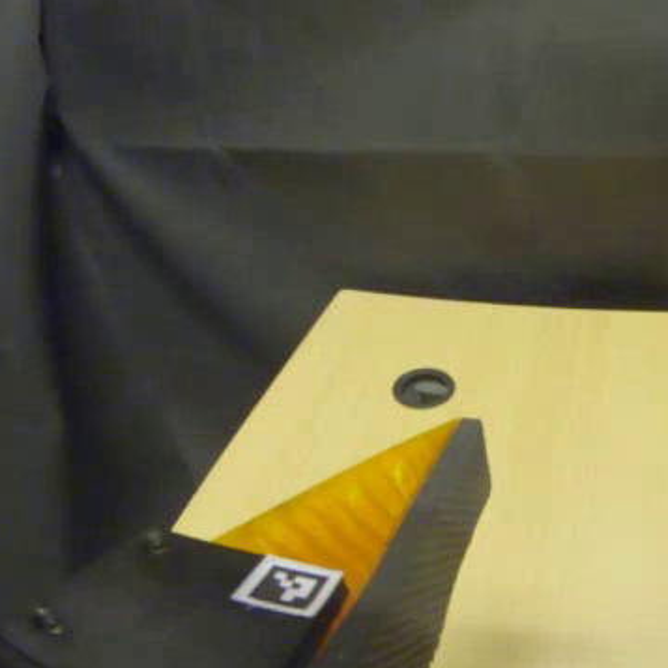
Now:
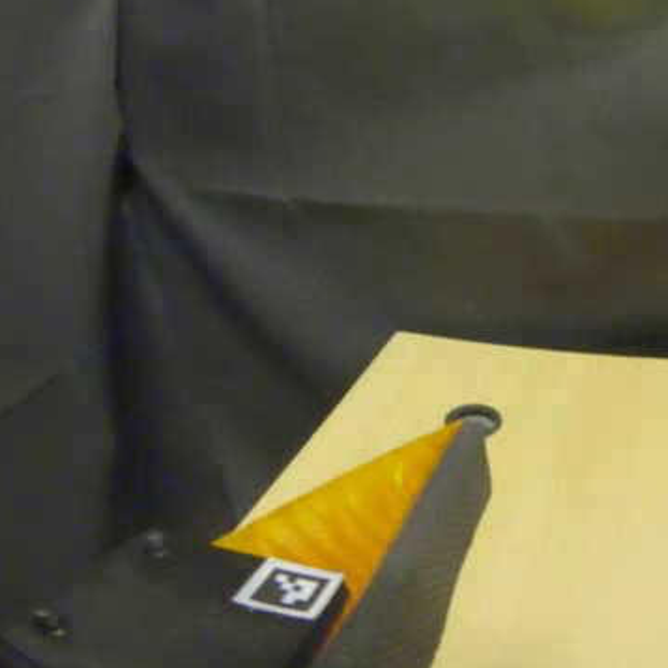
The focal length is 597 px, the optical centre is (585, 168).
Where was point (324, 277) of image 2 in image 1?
[263, 233]
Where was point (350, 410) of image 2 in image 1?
[297, 376]
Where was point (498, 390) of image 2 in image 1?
[452, 350]
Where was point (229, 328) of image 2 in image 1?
[170, 293]
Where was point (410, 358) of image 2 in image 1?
[357, 318]
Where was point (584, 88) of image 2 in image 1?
[535, 16]
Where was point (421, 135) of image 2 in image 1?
[359, 73]
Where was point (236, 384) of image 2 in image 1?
[183, 353]
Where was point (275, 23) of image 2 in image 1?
out of view
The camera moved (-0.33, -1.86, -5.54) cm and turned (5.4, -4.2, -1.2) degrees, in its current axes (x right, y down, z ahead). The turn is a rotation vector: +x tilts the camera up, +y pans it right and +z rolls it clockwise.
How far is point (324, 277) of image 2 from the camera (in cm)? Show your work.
Match in image 1: (263, 233)
Lens distortion: too large to triangulate
Depth by eye ≈ 71.6 cm
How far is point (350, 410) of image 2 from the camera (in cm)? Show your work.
Match in image 1: (297, 376)
Lens distortion: too large to triangulate
Depth by eye ≈ 55.1 cm
